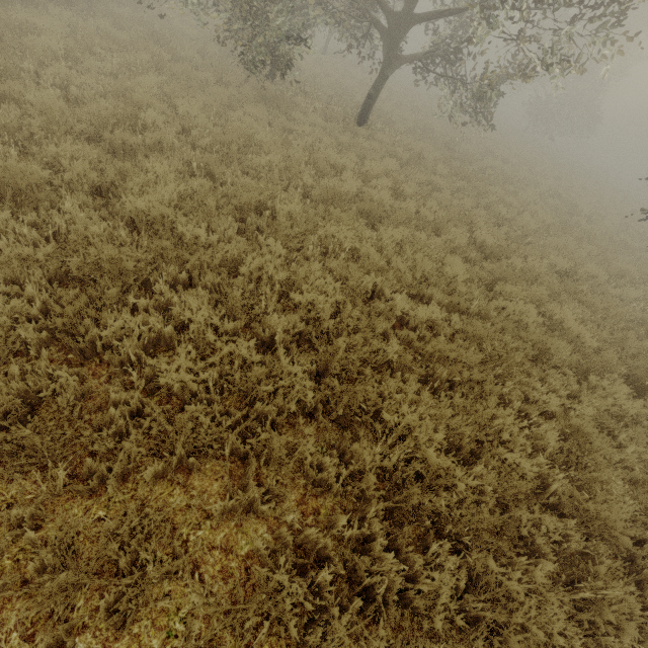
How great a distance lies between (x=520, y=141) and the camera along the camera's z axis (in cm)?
2903

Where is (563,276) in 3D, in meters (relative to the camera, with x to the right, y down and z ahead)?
(6.54, -1.29, 8.84)

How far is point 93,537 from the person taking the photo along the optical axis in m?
2.43

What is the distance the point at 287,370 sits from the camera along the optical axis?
11.9ft

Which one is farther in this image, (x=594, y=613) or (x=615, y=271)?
(x=615, y=271)

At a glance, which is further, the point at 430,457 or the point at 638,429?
the point at 638,429

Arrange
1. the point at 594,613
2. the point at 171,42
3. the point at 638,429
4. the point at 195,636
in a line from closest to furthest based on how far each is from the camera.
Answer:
the point at 195,636
the point at 594,613
the point at 638,429
the point at 171,42

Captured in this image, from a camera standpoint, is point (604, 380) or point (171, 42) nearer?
point (604, 380)

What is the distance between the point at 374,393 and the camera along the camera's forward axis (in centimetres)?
377

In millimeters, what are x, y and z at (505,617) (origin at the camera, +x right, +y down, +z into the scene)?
(1467, 2366, 2615)

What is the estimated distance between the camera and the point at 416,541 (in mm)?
3121

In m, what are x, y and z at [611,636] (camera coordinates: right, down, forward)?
(2.70, 2.94, 3.05)

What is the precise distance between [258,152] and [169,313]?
217 inches

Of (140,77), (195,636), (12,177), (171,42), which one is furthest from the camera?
(171,42)

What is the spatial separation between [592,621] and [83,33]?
15.9 meters

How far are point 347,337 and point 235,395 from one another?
61.2 inches

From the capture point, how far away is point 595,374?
5.78 metres

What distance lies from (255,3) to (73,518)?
11.8 metres

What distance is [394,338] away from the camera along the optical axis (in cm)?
479

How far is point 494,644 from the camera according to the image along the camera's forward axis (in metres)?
2.58

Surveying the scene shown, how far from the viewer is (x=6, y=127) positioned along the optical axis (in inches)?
200

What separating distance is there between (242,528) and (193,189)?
504 cm

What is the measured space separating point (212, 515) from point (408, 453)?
212 centimetres
